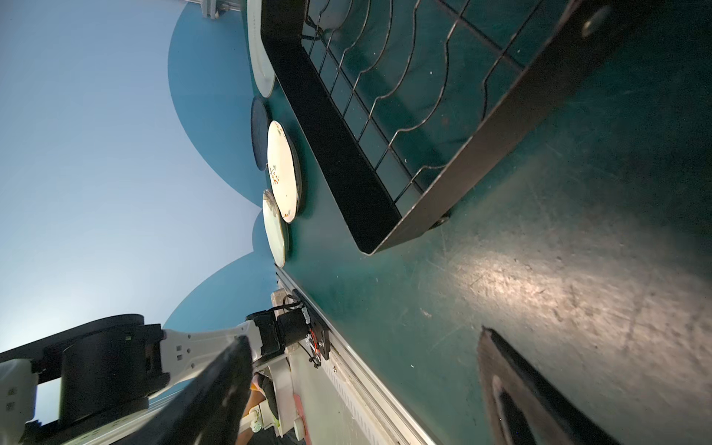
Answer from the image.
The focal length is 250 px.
[INFO] more distant of the spot at pixel (550,155) / the spot at pixel (60,383): The spot at pixel (60,383)
[INFO] depth separation the spot at pixel (483,203) to the spot at pixel (193,48): 50.2 cm
[INFO] the spot at pixel (136,325) distance to camera: 27.2 cm
[INFO] estimated depth of the dish rack at (338,147): 23.7 cm
[INFO] depth reading for the spot at pixel (654,383): 11.4 cm
